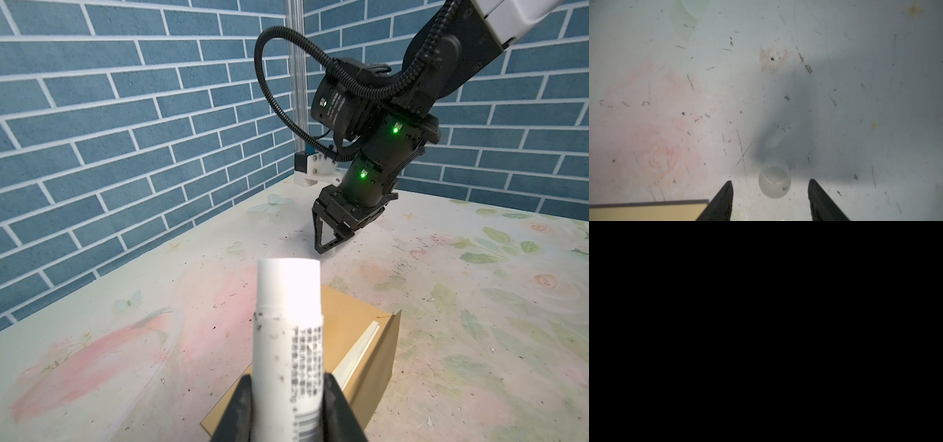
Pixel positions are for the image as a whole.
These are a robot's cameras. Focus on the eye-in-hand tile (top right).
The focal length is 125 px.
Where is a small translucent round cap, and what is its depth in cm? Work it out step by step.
Location: (774, 184)
Edge pixels: (758, 180), (790, 176)
Apparent size = sqrt((790 - 758)^2 + (180 - 176)^2) = 32 px
Real size ≈ 3.0 cm
Depth = focal length * real size / apparent size = 125 * 3.0 / 32 = 11.7 cm
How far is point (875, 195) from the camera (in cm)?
11.1
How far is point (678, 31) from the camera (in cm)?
13.3
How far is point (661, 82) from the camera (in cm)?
13.3
